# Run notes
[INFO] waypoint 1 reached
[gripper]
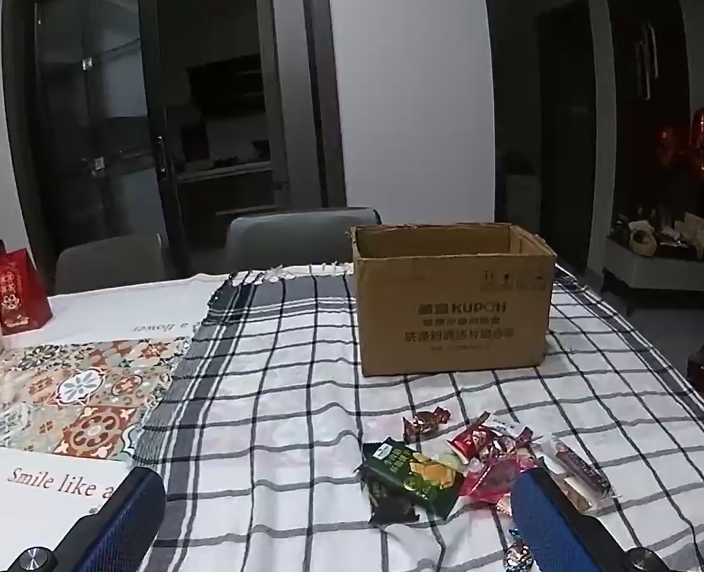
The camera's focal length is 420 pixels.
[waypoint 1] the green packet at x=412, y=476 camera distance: 325 mm.
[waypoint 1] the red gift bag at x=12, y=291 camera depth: 711 mm.
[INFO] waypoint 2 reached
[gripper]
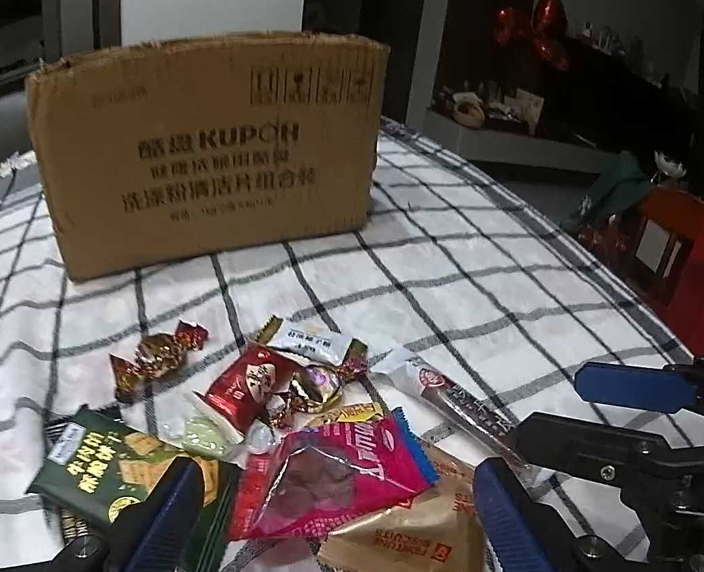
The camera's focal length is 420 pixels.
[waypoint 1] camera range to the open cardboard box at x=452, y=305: 460 mm.
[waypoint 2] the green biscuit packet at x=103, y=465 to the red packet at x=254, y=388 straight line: 76 mm.
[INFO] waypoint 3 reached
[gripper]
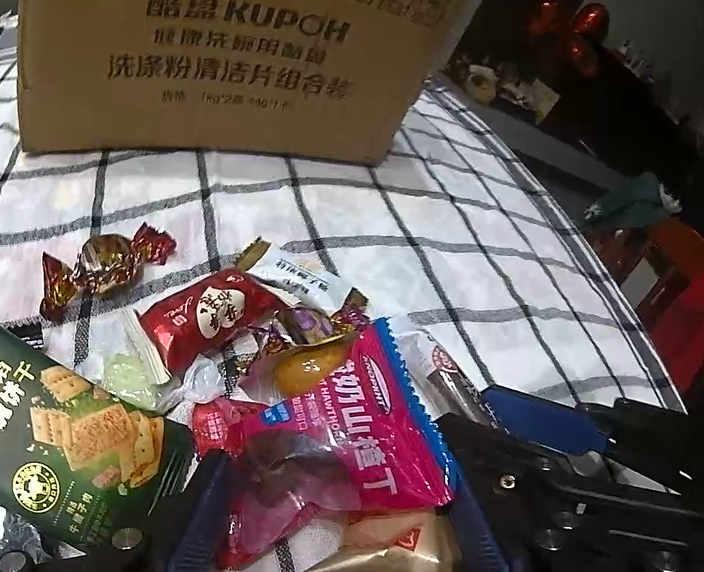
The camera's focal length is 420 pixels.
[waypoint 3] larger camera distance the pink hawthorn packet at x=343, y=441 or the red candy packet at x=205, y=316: The red candy packet.
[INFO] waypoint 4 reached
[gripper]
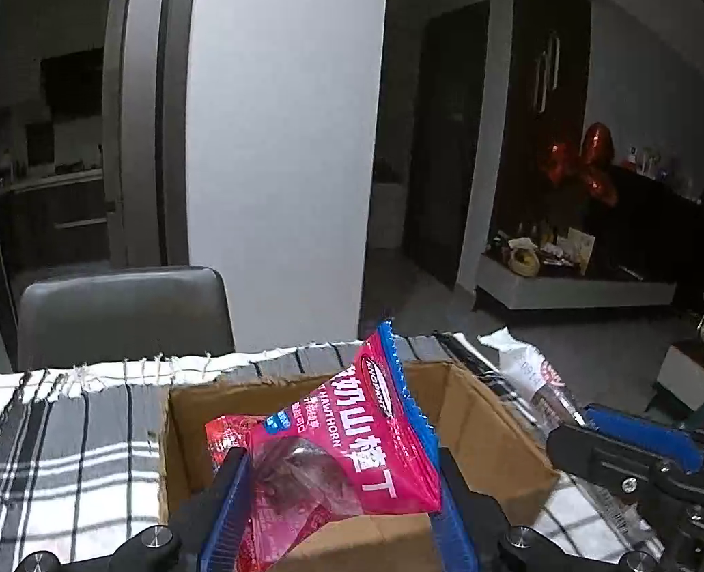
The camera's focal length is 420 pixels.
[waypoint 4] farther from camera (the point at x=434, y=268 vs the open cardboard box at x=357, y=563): The point at x=434, y=268.
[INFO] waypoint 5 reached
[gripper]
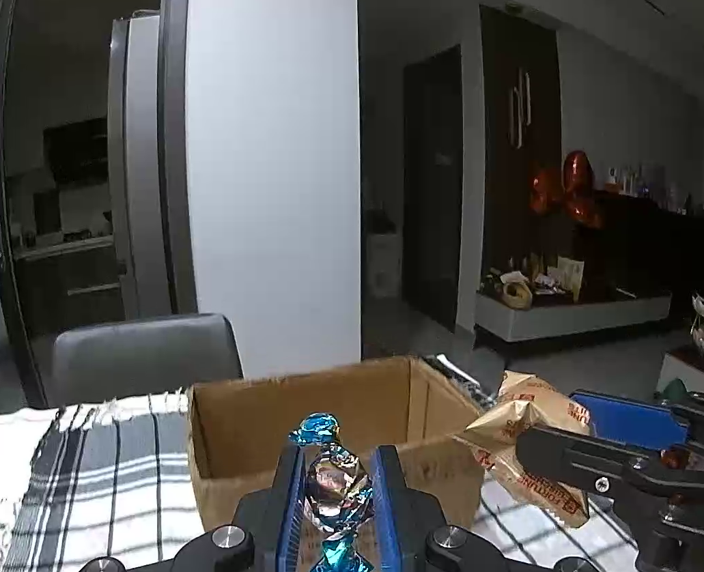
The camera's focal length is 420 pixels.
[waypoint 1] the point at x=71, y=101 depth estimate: 1510 mm.
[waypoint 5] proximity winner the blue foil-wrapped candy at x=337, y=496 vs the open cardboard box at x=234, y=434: The blue foil-wrapped candy.
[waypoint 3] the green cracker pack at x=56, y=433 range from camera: 90 mm.
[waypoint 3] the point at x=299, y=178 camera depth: 245 mm.
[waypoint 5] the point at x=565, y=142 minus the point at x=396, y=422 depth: 2140 mm.
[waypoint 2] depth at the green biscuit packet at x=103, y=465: 136 mm.
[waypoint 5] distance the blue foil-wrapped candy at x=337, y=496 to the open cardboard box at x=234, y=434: 304 mm.
